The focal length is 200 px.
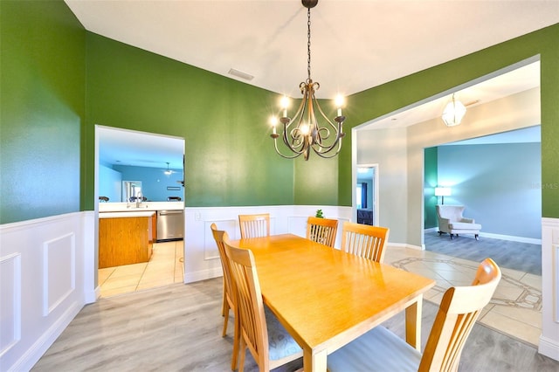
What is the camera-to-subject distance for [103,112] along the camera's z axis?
7.66 ft

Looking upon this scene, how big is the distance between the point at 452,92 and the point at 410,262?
2.86m

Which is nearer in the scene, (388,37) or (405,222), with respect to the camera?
(388,37)

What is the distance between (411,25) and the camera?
1.94 metres

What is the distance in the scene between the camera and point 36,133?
154cm

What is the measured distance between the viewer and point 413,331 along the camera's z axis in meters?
1.22

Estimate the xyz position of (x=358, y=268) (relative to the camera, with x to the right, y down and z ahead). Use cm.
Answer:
(54, 57, 138)

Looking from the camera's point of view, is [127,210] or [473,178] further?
[473,178]

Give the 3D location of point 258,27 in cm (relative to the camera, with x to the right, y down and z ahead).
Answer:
(-21, -161, 204)

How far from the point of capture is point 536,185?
16.9 feet

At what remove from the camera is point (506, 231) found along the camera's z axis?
548 cm

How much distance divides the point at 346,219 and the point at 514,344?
2092mm

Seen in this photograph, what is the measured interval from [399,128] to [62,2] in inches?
234

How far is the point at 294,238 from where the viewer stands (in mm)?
2215

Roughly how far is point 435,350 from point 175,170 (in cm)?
1052

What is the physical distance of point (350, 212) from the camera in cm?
341

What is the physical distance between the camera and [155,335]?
68.9 inches

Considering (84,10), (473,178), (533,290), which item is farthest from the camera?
(473,178)

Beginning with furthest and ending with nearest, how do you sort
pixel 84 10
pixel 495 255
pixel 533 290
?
pixel 495 255, pixel 533 290, pixel 84 10

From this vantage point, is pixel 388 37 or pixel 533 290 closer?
pixel 388 37

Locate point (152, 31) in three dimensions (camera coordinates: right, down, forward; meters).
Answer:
(-1.38, -1.68, 2.18)

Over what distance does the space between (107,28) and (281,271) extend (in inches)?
121

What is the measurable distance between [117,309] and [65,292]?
1.63 feet
